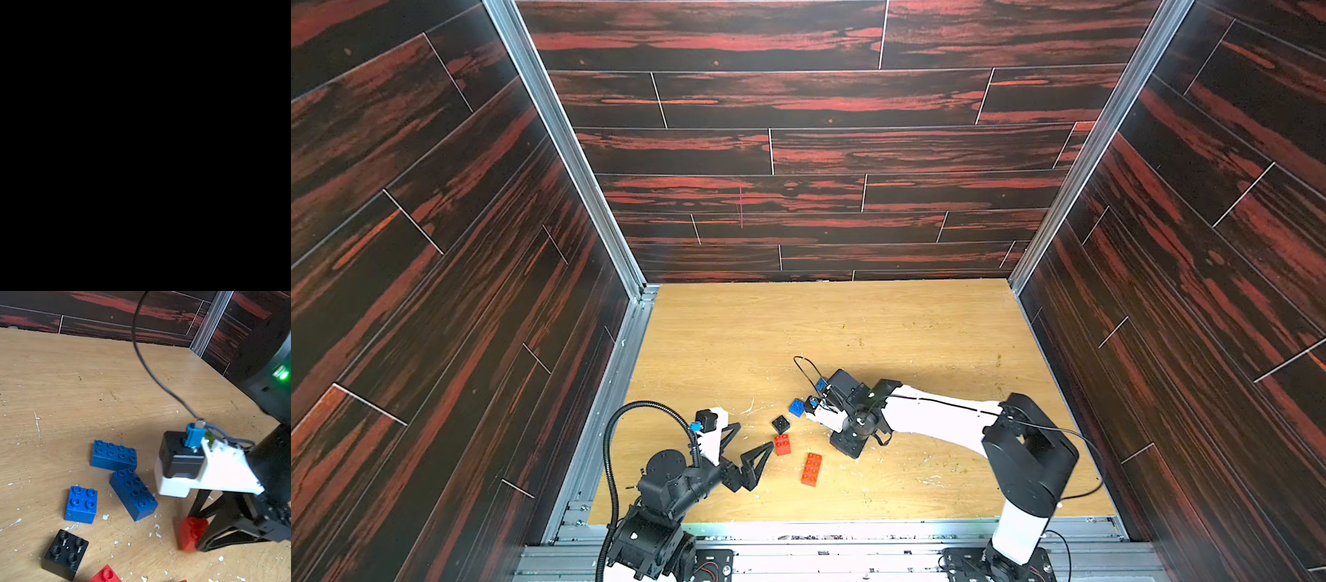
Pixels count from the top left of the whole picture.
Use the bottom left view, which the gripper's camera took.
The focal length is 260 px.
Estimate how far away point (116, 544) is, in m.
0.288
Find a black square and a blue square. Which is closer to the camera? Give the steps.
Black square: pixel (66, 553), depth ≈ 24.0 cm
Blue square: pixel (81, 503), depth ≈ 28.3 cm
Comparison: 24.0 < 28.3
Answer: black square
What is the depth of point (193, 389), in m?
0.672
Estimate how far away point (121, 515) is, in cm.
31.7
